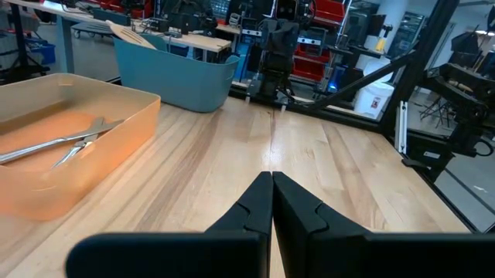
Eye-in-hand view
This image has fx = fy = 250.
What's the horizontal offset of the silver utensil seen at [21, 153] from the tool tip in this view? Left 30.3 cm
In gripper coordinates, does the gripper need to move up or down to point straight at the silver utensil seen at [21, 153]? Down
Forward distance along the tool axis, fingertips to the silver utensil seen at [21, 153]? Around 19.5 cm
